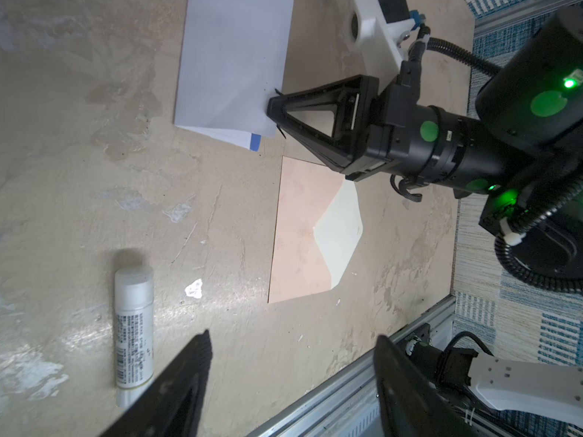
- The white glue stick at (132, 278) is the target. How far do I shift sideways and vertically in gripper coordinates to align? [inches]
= left: 4.4 / down: 1.5
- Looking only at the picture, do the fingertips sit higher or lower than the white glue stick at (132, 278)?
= lower
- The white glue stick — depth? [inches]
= 7.2
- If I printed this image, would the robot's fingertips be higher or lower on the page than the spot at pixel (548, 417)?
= higher
